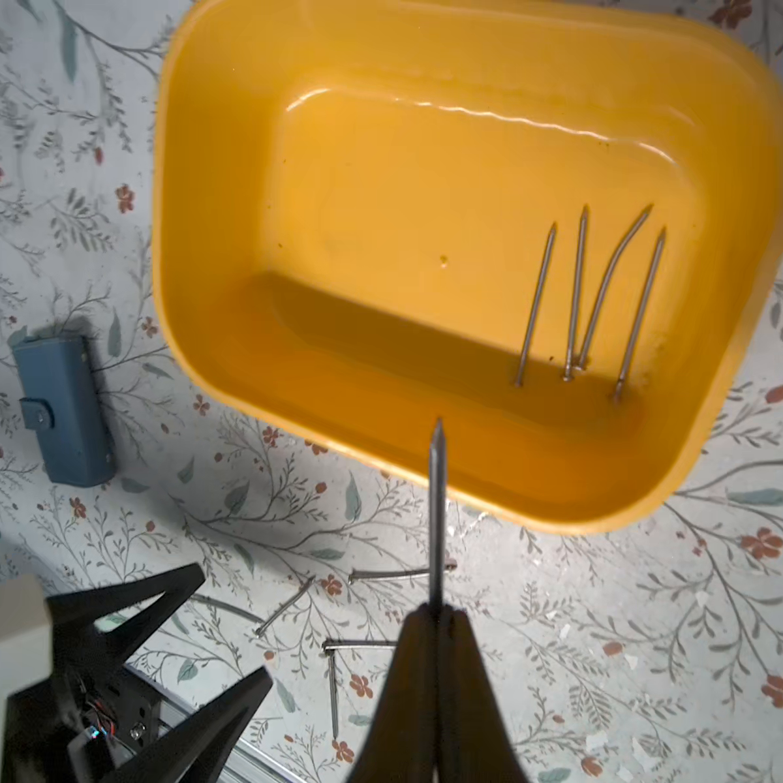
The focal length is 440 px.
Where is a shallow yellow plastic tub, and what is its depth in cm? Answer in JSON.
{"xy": [380, 139], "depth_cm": 22.3}
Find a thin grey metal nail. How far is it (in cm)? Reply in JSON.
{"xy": [554, 224], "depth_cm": 20.5}
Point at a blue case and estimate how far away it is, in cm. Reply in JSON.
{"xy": [53, 368], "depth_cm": 31.7}
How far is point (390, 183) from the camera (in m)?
0.226
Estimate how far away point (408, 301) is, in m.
0.237
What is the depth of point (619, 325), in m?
0.206
